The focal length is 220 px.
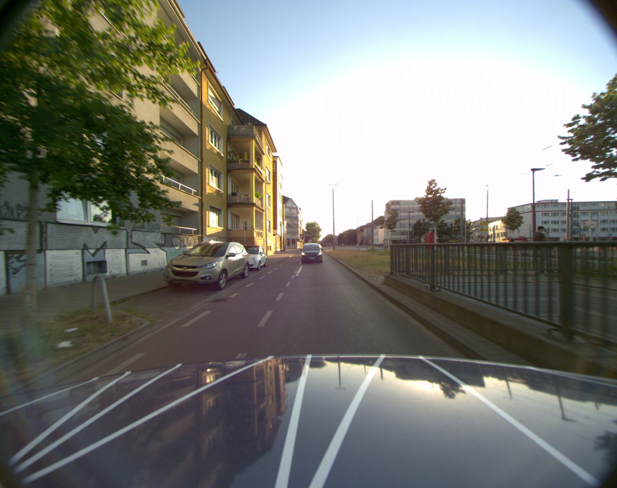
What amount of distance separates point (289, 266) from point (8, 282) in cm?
1246

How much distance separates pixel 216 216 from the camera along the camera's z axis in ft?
62.2

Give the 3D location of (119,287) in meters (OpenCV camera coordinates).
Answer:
(-6.74, 1.47, 7.66)

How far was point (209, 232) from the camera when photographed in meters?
17.2

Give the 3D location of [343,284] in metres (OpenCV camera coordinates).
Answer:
(1.39, 1.56, 8.91)

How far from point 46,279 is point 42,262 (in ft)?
1.75

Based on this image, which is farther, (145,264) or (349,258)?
(349,258)

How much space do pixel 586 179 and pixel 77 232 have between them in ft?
55.2

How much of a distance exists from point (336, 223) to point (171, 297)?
139 ft

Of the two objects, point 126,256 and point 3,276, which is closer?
point 3,276

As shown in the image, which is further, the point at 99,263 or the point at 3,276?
the point at 99,263

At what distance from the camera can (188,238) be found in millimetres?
14504

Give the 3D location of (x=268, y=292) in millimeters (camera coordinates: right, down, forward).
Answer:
(-1465, 1637, 7718)

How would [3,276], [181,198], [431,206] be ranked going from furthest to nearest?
[431,206] → [181,198] → [3,276]

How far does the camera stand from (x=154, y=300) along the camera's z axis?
646 centimetres

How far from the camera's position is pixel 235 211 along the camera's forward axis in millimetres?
22978

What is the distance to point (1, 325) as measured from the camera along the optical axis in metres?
4.21

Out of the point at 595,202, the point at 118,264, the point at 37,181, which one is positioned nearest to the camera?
the point at 37,181

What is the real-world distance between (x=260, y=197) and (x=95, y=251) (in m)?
16.9

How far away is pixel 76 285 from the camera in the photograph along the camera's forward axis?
297 inches

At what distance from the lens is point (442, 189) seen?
16.0 m

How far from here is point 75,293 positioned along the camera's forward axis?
6739 millimetres

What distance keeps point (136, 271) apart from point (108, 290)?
3.05 meters
